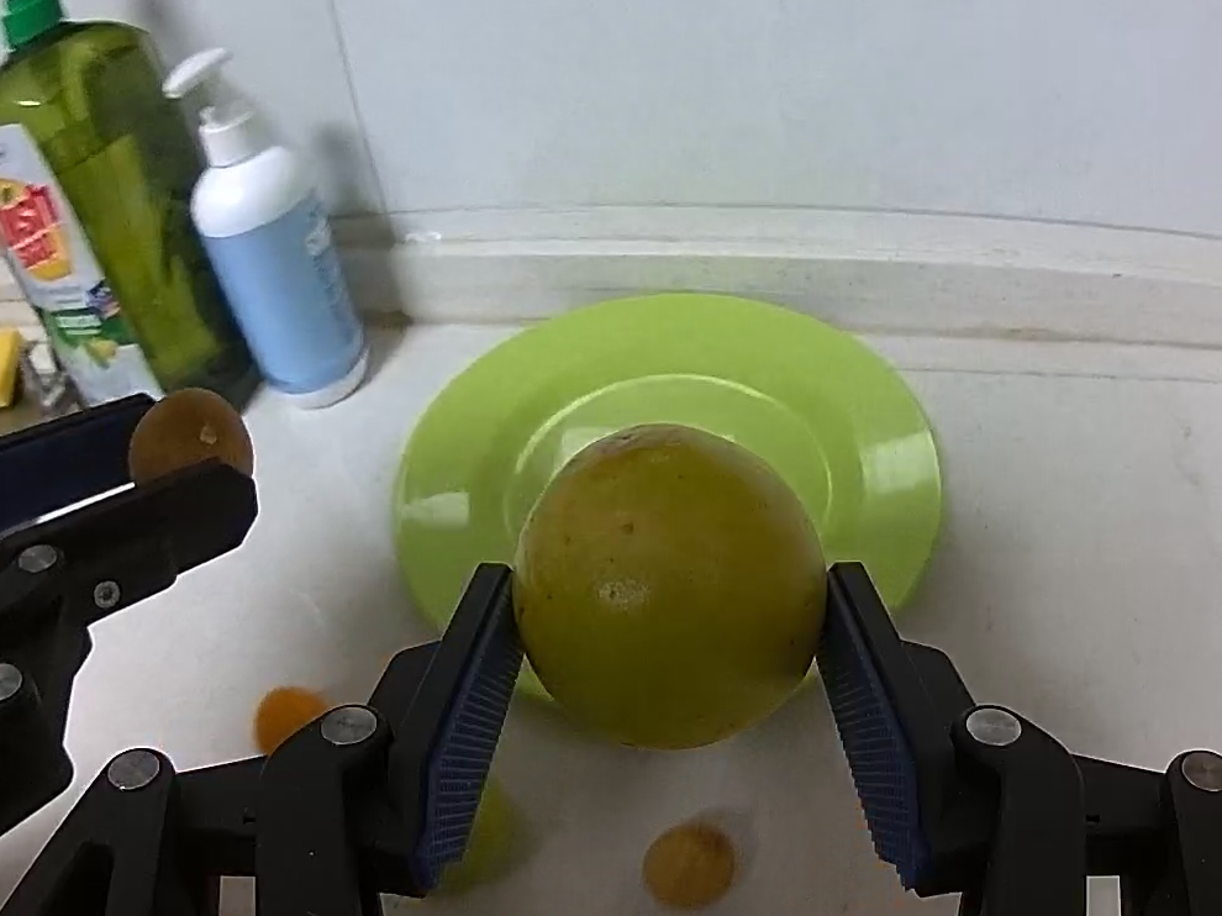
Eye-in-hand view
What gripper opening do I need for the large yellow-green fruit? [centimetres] 4.6 cm
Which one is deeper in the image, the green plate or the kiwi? The green plate
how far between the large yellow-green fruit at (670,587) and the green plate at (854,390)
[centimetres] 24.8 cm
